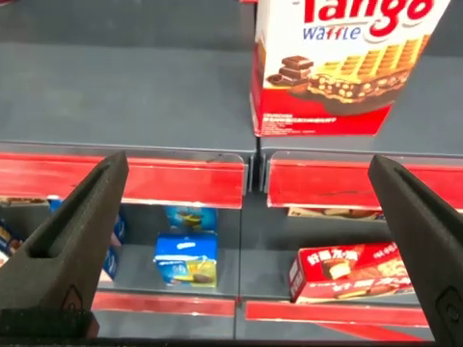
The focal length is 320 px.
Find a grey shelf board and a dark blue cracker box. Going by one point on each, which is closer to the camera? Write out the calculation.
Grey shelf board: at (462, 116), depth ~ 26.6 cm
Dark blue cracker box: at (185, 253), depth ~ 48.9 cm
Comparison: 26.6 < 48.9
Answer: grey shelf board
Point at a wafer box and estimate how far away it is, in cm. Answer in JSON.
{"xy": [340, 47], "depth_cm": 18.8}
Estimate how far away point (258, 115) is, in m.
0.239
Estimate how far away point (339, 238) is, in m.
0.635
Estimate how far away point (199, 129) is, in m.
0.260
